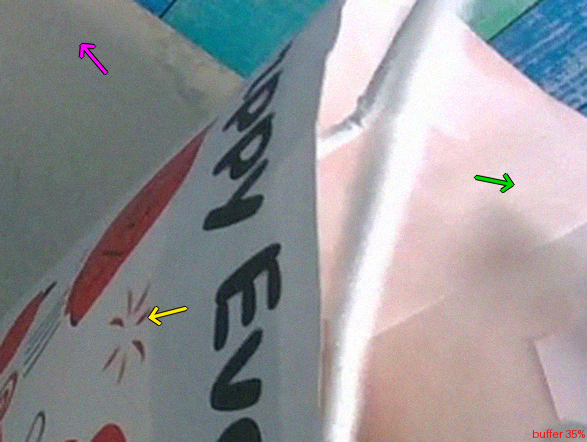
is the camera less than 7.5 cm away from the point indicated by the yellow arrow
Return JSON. {"estimate": false}
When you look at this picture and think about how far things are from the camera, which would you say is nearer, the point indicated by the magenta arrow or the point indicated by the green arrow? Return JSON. {"estimate": "point indicated by the green arrow"}
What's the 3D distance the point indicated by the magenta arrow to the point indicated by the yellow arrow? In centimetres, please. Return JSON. {"estimate_cm": 39.9}
